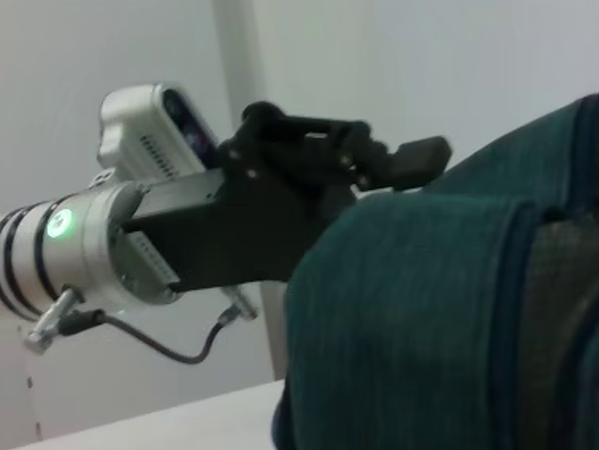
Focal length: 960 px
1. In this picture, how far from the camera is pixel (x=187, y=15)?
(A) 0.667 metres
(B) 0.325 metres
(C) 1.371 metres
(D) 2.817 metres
C
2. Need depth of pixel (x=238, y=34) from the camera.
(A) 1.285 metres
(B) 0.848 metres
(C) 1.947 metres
A
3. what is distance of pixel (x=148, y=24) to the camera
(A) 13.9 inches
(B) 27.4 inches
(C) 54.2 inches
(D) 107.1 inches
C
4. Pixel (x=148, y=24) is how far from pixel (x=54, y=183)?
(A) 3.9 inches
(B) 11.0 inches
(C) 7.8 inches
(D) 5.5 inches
B
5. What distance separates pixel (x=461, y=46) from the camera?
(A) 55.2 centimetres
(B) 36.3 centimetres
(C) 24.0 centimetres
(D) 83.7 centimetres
D
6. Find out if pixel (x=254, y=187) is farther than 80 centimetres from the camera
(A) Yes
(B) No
B
